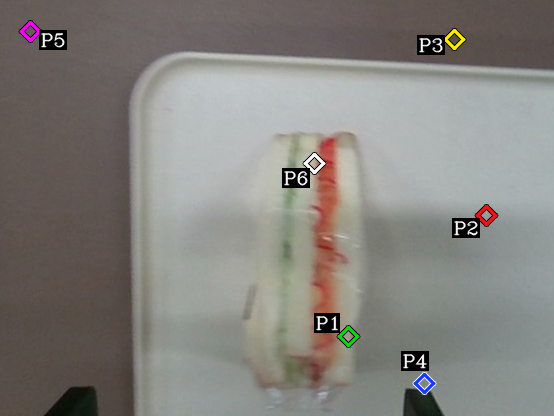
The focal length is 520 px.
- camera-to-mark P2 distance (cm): 31.3
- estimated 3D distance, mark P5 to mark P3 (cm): 24.7
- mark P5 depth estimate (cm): 31.2
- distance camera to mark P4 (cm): 33.1
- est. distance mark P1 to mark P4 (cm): 13.1
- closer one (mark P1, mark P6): mark P1
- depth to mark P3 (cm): 30.0
